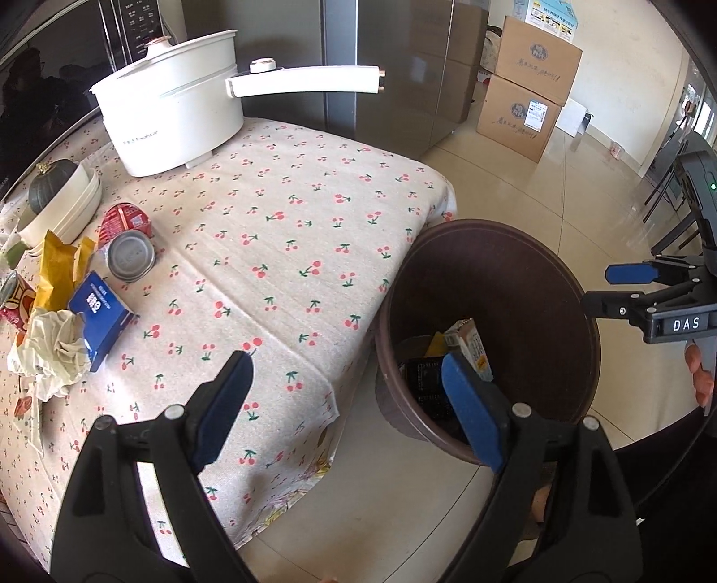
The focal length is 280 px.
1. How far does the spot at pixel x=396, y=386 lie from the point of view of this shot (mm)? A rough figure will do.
191 mm.
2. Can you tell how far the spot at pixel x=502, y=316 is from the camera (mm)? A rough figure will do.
369 mm.
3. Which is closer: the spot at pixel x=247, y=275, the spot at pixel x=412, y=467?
The spot at pixel x=247, y=275.
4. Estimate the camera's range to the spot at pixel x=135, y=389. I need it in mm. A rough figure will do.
151 mm.
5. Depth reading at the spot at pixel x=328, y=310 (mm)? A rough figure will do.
190 mm.
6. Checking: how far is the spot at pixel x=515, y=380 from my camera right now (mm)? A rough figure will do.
349 mm.
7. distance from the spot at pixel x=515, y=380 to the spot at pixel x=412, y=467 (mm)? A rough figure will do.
224 mm.
